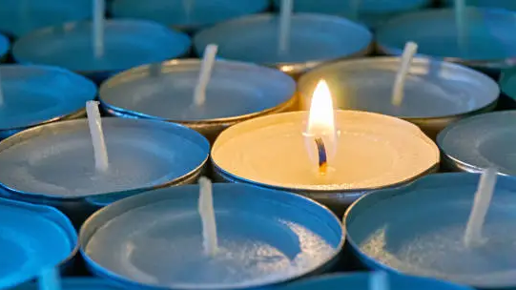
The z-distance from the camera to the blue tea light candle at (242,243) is 181 millimeters.
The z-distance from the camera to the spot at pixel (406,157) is 202 millimeters.
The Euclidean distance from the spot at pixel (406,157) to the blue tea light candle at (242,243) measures 37 millimeters.
